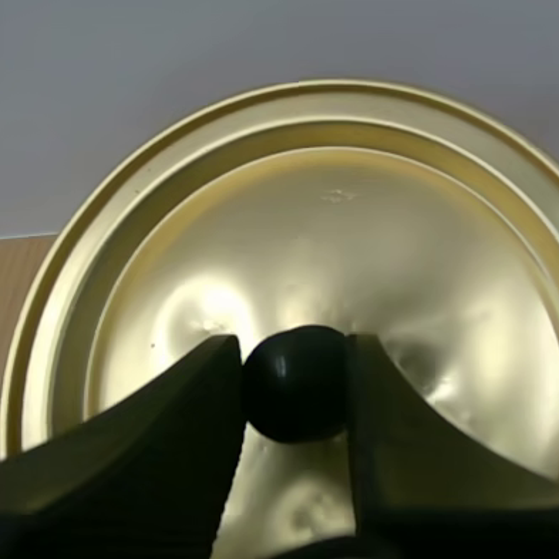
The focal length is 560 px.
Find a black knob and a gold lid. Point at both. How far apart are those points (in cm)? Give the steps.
Black knob: pixel (296, 386), depth ~ 11.9 cm
Gold lid: pixel (359, 221), depth ~ 15.0 cm
Difference across the image ~ 3.8 cm
Depth difference = 15.0 - 11.9 = 3.1 cm
Distance = sqrt(difference across the image**2 + depth difference**2) = sqrt(3.8**2 + 3.1**2) = 4.9 cm
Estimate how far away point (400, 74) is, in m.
0.211
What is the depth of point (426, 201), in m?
0.149
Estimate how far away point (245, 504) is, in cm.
13.1
